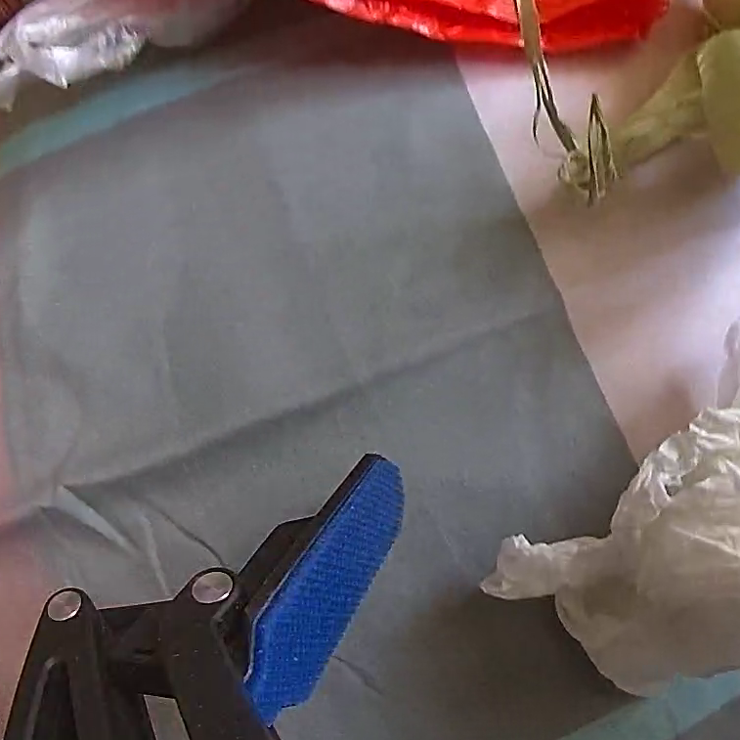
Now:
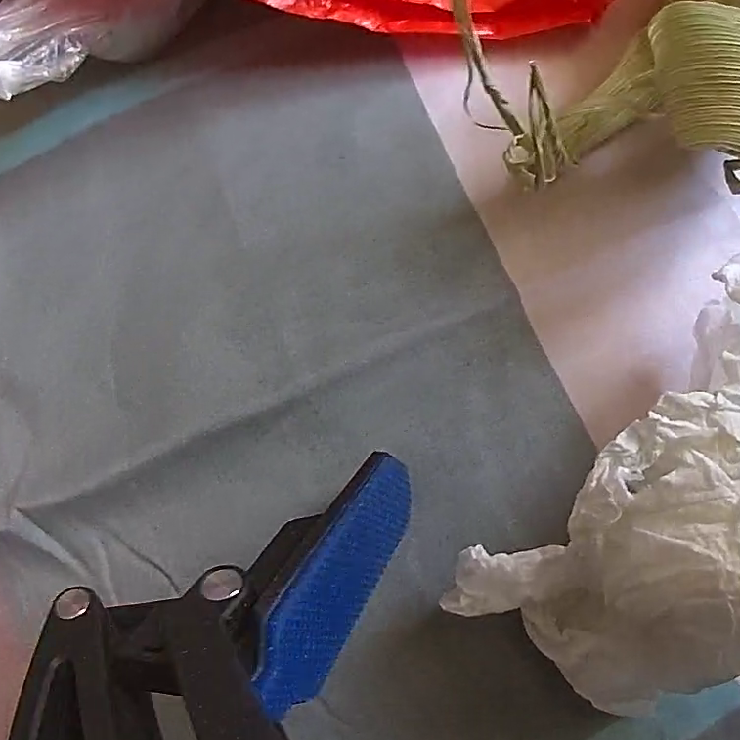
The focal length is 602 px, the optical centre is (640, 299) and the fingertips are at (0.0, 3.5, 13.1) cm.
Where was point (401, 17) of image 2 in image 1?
[457, 24]
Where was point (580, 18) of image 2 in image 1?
[628, 32]
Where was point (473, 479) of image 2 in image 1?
[516, 473]
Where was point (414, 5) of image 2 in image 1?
[471, 13]
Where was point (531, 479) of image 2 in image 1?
[569, 476]
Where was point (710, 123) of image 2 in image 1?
out of view
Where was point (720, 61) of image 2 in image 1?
out of view
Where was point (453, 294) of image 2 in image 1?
[504, 298]
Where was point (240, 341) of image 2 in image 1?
[294, 333]
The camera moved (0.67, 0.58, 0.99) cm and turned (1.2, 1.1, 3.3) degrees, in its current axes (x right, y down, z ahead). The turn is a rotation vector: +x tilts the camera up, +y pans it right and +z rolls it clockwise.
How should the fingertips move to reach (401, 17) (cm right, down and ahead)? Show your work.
In image 1: (457, 24)
Lens distortion: too large to triangulate
Depth by eye ≈ 14.2 cm
Right of the camera ≈ -6.5 cm
Down from the camera ≈ -7.7 cm
Offset = (right, down, depth) - fingertips = (-6.5, -7.7, 14.2) - (0.0, 3.5, 13.1) = (-6.5, -11.2, 1.1) cm
Between the fingers? no
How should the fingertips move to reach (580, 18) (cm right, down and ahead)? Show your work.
In image 1: (628, 32)
Lens distortion: too large to triangulate
Depth by eye ≈ 16.6 cm
Right of the camera ≈ -1.8 cm
Down from the camera ≈ -8.4 cm
Offset = (right, down, depth) - fingertips = (-1.8, -8.4, 16.6) - (0.0, 3.5, 13.1) = (-1.8, -11.9, 3.5) cm
Between the fingers? no
